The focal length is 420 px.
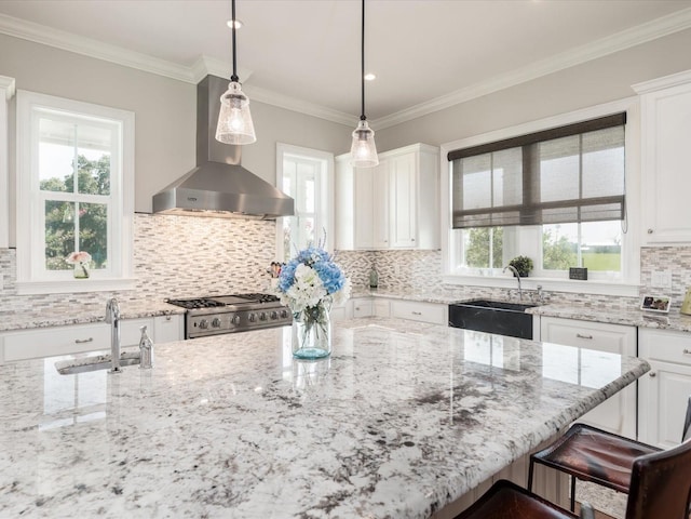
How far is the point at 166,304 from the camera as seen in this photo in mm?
3346

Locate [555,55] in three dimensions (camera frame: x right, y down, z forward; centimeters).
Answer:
(166, -161, 335)

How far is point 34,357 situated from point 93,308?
0.69 meters

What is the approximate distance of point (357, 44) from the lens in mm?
3199

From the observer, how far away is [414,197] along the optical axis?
13.8ft

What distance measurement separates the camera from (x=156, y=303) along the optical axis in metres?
3.42

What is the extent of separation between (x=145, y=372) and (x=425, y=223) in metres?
3.24

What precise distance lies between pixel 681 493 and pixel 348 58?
11.1 feet

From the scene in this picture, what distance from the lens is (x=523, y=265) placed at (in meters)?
3.65

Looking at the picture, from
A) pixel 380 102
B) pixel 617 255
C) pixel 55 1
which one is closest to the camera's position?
pixel 55 1

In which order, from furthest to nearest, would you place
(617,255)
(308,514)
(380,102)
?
(380,102)
(617,255)
(308,514)

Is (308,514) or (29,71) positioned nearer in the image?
(308,514)

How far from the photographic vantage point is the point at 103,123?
336 cm

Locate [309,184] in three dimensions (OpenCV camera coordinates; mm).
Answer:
(-402, -833, 4695)

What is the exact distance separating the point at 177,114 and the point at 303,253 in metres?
2.71

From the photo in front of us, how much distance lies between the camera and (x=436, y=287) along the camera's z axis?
14.4 feet

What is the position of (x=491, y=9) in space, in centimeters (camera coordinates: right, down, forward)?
(94, -161, 272)

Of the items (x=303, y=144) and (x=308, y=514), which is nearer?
(x=308, y=514)

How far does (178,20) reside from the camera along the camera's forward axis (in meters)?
2.84

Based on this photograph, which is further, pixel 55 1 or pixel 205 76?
pixel 205 76

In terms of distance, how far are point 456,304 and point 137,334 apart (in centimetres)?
248

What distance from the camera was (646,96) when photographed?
2.74 metres

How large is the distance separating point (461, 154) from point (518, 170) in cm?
60
